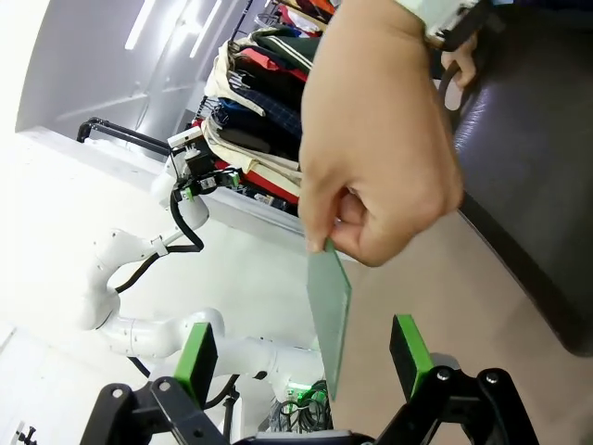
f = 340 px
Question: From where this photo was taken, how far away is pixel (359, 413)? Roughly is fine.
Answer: 18 inches

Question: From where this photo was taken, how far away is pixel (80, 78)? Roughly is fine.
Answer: 79 inches

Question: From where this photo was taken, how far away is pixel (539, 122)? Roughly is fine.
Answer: 11 inches

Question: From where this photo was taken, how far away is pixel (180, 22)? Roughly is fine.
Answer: 135 inches

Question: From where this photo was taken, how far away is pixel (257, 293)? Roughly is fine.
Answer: 81 inches

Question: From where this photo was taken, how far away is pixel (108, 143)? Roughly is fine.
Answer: 78 inches

